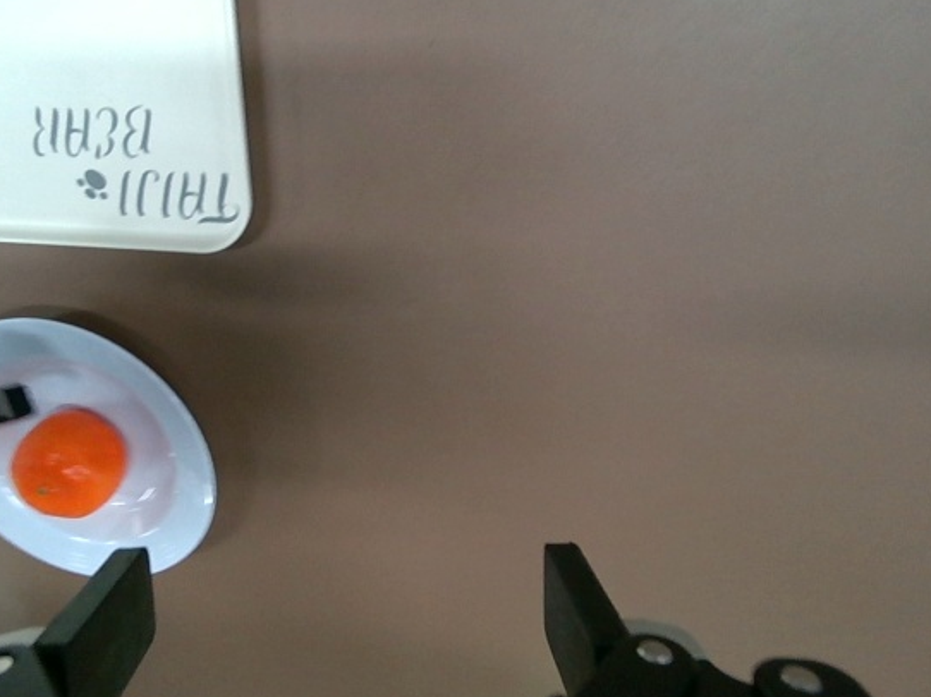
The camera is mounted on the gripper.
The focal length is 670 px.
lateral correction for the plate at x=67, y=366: Left
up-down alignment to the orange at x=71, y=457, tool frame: Down 7 centimeters
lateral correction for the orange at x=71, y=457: Left
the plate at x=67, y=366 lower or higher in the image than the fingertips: Higher
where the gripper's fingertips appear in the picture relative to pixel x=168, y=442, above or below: Below
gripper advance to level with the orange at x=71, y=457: 28 centimeters
